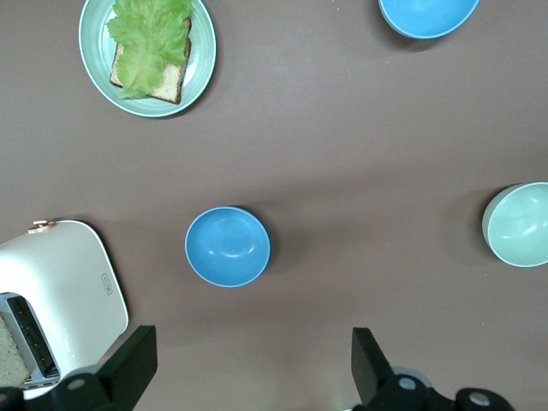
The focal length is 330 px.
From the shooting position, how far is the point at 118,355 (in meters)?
0.122

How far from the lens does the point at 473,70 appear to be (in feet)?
1.626

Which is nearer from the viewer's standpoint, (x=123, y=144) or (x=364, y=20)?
(x=364, y=20)

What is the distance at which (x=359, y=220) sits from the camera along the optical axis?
56.2cm

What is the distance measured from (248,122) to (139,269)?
1.076 ft

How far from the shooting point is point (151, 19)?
47.0 centimetres

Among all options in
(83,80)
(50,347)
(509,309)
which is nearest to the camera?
(50,347)

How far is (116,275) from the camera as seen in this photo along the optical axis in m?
0.605

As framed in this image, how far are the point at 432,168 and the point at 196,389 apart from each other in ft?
2.006

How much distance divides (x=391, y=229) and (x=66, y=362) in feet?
1.750

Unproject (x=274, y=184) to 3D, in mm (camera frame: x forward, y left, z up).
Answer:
(552, 4, 41)

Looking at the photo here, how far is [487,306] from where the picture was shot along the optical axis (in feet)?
1.952

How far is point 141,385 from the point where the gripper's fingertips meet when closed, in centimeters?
5.5

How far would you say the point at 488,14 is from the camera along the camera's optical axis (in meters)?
0.476

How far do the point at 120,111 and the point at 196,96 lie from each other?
5.25 inches

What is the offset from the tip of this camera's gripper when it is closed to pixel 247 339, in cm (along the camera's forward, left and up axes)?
(46.6, 4.5, -18.6)

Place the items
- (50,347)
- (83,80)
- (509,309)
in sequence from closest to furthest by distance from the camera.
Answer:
1. (50,347)
2. (83,80)
3. (509,309)

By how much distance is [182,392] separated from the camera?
0.669 meters

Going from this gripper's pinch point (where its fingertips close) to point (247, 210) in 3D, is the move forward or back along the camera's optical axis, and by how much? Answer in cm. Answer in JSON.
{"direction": "forward", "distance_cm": 40.1}

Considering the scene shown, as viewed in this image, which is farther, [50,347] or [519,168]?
[519,168]

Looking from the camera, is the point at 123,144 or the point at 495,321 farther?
the point at 495,321

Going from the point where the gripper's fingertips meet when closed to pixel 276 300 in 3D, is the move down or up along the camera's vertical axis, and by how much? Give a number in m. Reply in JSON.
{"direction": "down", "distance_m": 0.104}

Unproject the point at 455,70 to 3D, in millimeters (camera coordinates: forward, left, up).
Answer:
(497, -270, 209)

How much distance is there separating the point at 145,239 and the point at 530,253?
649 millimetres

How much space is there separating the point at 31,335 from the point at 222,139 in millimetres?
398

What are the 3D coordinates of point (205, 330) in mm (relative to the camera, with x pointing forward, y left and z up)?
(628, 135, -230)

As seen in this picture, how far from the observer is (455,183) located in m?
0.541
